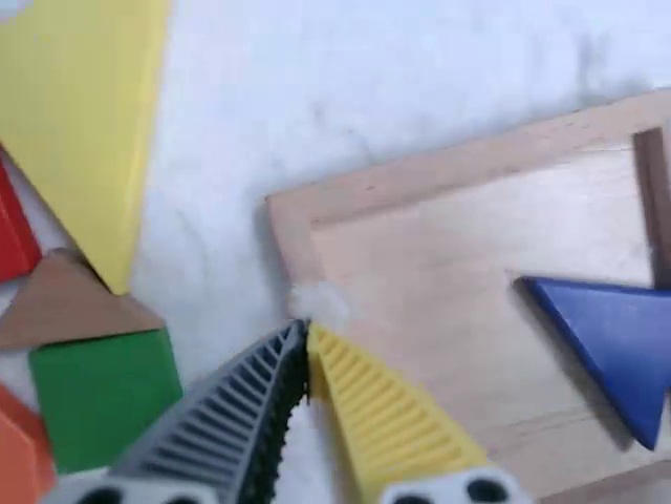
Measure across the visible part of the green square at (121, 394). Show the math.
Physical span ~ 3.7 cm
Edges: (41, 413), (179, 382)
Span in pixels = sqrt((179 - 41)**2 + (413 - 382)**2) = 141 px
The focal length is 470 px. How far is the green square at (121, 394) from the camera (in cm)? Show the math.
Depth = focal length * physical span / span in pixels = 470 * 3.7 / 141 = 12.3 cm
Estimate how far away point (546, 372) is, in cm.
14.4
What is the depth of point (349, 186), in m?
0.13
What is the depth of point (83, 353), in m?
0.13
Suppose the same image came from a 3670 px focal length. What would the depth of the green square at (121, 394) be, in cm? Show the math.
Depth = focal length * physical span / span in pixels = 3670 * 3.7 / 141 = 96.3 cm
